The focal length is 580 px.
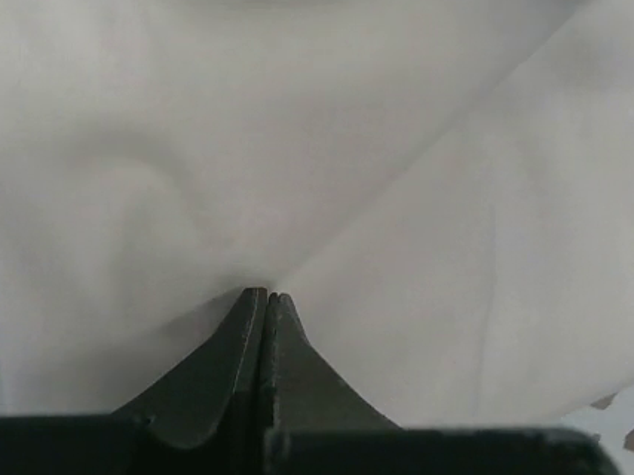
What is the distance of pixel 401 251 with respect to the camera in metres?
0.184

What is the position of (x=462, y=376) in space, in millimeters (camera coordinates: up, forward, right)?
(-46, 195, 48)

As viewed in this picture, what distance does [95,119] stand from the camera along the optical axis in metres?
0.137

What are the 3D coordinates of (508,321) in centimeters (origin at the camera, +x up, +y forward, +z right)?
(-2.8, 20.1, 6.5)

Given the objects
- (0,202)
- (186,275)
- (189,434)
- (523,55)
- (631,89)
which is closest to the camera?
(189,434)

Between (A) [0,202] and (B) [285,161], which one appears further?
(B) [285,161]

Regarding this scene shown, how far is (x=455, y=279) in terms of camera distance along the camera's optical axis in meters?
0.191

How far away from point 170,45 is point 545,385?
173mm

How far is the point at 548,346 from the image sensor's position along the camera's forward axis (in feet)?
0.693

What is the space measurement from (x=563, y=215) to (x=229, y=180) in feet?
0.400

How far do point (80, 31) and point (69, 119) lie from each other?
0.069 feet

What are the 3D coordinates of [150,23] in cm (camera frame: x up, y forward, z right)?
(5.3, 14.0, -4.2)

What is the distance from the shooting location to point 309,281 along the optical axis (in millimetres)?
172

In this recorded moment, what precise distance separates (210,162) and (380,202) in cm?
5.7

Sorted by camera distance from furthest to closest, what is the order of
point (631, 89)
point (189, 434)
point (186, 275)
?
point (631, 89) > point (186, 275) > point (189, 434)

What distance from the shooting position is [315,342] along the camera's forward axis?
175 mm

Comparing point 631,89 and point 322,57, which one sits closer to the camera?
point 322,57

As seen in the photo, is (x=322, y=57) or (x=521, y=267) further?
(x=521, y=267)

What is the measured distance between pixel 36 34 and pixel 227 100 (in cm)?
4.8

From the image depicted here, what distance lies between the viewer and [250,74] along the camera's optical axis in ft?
0.505

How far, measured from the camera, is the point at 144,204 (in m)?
0.147

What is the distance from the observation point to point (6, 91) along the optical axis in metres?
0.129

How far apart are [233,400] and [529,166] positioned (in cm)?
15.1
